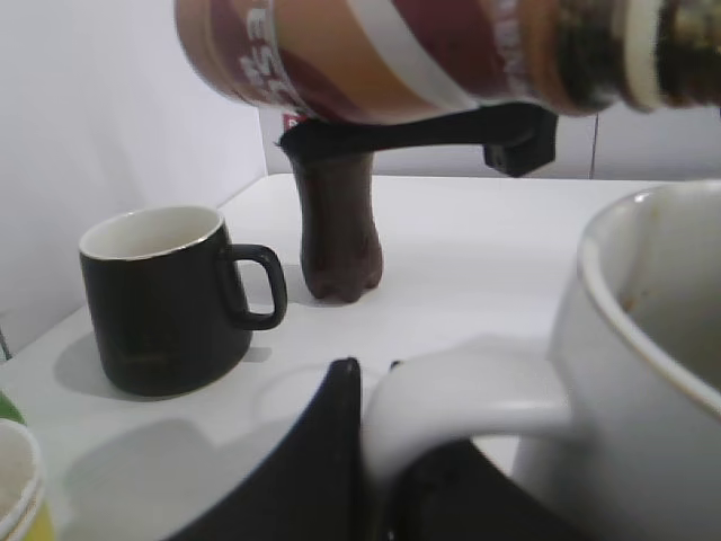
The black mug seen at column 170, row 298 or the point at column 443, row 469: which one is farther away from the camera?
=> The black mug seen at column 170, row 298
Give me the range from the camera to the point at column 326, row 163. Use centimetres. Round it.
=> 37 cm
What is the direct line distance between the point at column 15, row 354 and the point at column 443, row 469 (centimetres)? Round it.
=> 38 cm
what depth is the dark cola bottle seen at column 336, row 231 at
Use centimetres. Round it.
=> 39 cm
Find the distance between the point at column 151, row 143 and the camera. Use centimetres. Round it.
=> 50 cm
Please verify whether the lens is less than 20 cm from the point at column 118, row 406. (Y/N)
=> N
